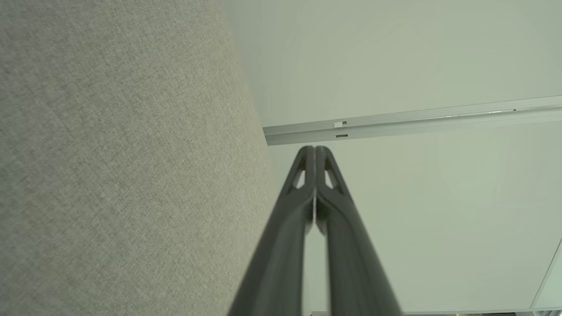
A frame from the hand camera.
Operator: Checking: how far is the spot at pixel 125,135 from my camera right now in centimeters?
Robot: 17.6 centimeters
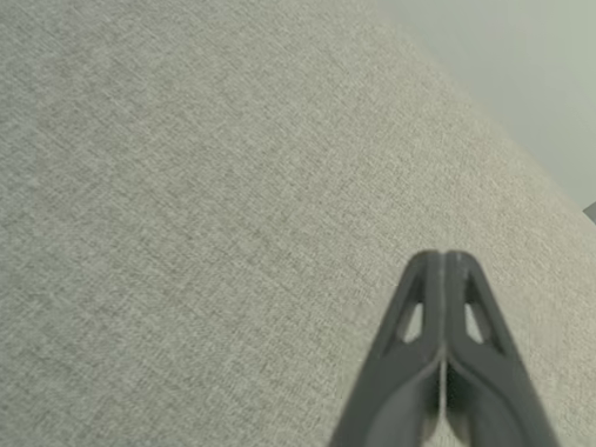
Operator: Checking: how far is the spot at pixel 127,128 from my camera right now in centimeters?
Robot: 20.7 centimeters
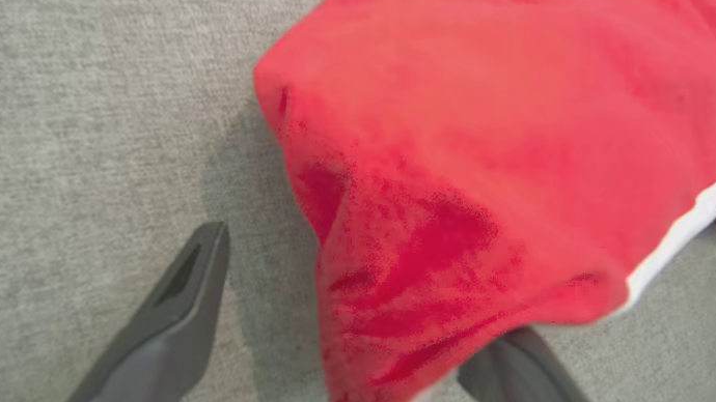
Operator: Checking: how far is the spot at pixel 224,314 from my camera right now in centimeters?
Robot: 11.2 centimeters
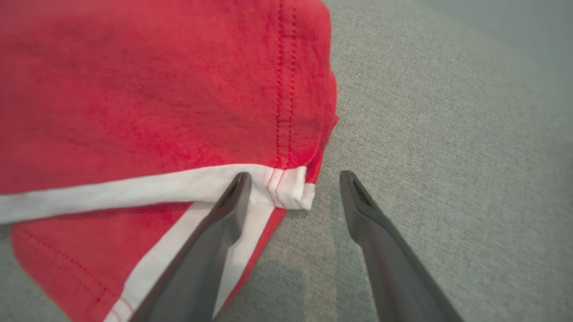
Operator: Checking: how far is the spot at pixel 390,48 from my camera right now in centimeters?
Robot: 17.2 centimeters
